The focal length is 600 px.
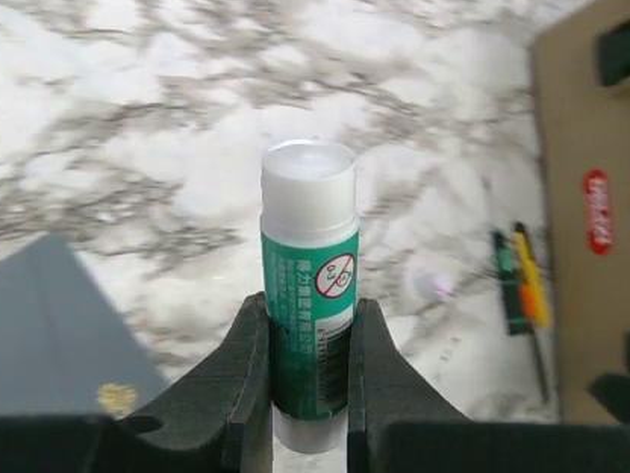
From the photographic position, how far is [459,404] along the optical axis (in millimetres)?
496

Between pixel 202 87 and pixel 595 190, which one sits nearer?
pixel 202 87

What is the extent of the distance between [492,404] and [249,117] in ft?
1.05

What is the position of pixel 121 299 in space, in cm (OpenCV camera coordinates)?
(-11.9, 3.9, 37.3)

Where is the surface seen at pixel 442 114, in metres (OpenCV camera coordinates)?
(0.117, -0.111, 0.538)

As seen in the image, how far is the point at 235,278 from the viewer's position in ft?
1.35

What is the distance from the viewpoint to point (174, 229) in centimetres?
39.7

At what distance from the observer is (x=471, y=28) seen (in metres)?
0.58

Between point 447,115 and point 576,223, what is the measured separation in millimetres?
159

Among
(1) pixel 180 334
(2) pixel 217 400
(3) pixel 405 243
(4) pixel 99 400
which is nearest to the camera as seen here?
(2) pixel 217 400

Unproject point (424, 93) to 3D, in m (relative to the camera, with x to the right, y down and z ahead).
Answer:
(0.099, -0.129, 0.531)

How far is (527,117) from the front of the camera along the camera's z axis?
60.0cm

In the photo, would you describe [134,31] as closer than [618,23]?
Yes

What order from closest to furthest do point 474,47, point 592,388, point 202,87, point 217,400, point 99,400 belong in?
point 217,400
point 592,388
point 99,400
point 202,87
point 474,47

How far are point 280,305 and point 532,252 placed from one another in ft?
1.62

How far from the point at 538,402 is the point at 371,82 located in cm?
33.1

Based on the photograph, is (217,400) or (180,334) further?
(180,334)

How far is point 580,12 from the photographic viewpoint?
1.805 ft

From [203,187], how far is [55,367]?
0.15 metres

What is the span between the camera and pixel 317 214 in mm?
105

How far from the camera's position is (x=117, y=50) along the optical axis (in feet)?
1.30

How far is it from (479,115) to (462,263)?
0.484 feet

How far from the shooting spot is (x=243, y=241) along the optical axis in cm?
41.9
